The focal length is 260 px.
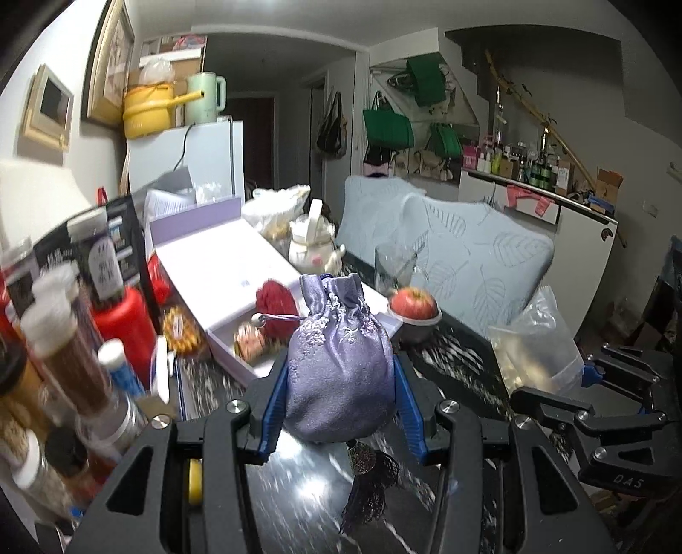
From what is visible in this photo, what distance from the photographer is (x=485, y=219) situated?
0.610 meters

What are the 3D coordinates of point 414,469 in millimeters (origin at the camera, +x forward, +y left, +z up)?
(242, -87, -211)

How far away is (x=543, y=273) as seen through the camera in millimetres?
472

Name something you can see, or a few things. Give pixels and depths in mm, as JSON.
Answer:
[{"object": "pouch", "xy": [339, 362], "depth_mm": 97}]

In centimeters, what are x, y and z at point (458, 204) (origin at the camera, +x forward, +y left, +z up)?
(66.5, -33.6, 23.9)

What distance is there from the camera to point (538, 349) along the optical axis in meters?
0.115

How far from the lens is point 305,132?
2873 millimetres

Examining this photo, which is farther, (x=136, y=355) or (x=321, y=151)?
(x=321, y=151)

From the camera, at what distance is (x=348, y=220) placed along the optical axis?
113.2 cm

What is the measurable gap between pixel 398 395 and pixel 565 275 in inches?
66.80

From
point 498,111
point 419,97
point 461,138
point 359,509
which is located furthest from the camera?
point 461,138

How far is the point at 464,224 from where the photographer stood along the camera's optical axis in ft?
2.094

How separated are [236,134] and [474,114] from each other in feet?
5.617

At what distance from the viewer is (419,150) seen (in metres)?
2.241

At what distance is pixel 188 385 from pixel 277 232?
0.408 m

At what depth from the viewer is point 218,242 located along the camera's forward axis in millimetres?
487

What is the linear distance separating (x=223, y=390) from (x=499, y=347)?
0.354 metres

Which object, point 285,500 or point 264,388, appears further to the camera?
point 285,500
